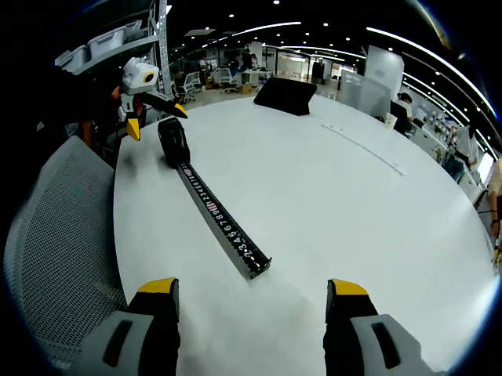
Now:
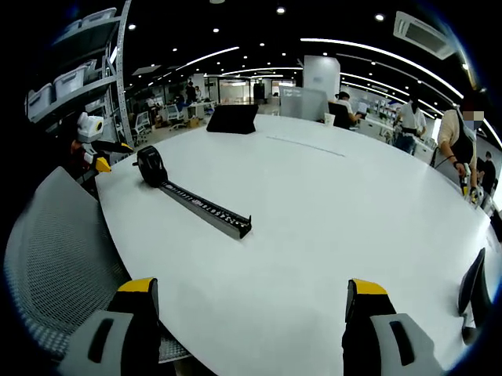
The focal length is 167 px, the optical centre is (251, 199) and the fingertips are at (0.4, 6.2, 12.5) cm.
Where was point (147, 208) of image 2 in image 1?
[159, 195]
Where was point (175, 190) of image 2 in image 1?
[192, 180]
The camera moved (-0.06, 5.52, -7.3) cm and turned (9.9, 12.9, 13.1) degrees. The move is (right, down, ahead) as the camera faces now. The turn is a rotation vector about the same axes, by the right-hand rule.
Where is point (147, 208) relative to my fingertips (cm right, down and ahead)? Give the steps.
Same point in image 1: (159, 195)
Lens distortion: large, but it mostly cancels out here
Corrected for the turn = (159, 195) rotated by (-9.9, -12.9, -13.1) degrees = (105, 256)
Shift in y = 256 - 208 = 48 px
Pixels from centre = 256 - 199 = 57 px
Depth = (focal length * move down - pixels from centre * move ahead) / shift = (167 * 5.52 - 57 * (-7.3)) / 48 = (921.84 - (-416.1)) / 48 = 1337.94 / 48 = 27.9 cm
Right of the camera: about -20.5 cm
Down from the camera: about 1.9 cm
From the fingertips = (right, down, depth) - fingertips = (-20.5, 1.9, 27.9) - (0.4, 6.2, 12.5) = (-20.9, -4.3, 15.4) cm
If I closed now, would that point be between the fingertips? no
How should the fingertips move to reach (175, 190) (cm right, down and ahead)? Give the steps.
Same point in image 1: (192, 180)
Lens distortion: small
Corrected for the turn = (192, 180) rotated by (-9.9, -12.9, -13.1) degrees = (145, 228)
Shift in y = 228 - 190 = 38 px
Pixels from centre = 228 - 199 = 29 px
Depth = (focal length * move down - pixels from centre * move ahead) / shift = (167 * 5.52 - 29 * (-7.3)) / 38 = (921.84 - (-211.7)) / 38 = 1133.54 / 38 = 29.8 cm
Right of the camera: about -14.8 cm
Down from the camera: about -1.6 cm
From the fingertips = (right, down, depth) - fingertips = (-14.8, -1.6, 29.8) - (0.4, 6.2, 12.5) = (-15.2, -7.8, 17.3) cm
If I closed now, would that point be between the fingertips? no
